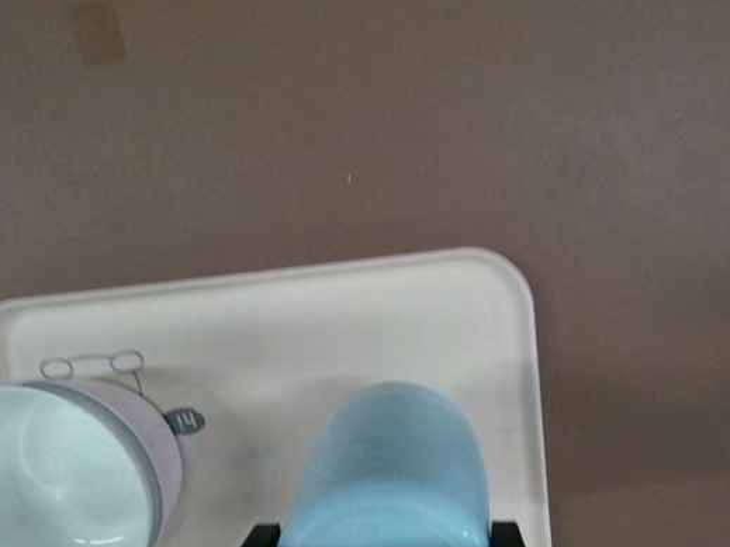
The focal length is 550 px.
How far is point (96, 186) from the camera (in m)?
0.287
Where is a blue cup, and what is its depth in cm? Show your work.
Position in the image: (383, 540)
Opposite edges: (283, 527), (490, 527)
Size in pixels = 490 − 283 = 207 px
True size ≈ 5.4 cm
Depth = focal length × true size / size in pixels = 550 × 5.4 / 207 = 14.3 cm
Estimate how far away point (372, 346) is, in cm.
29.9
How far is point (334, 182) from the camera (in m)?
0.284
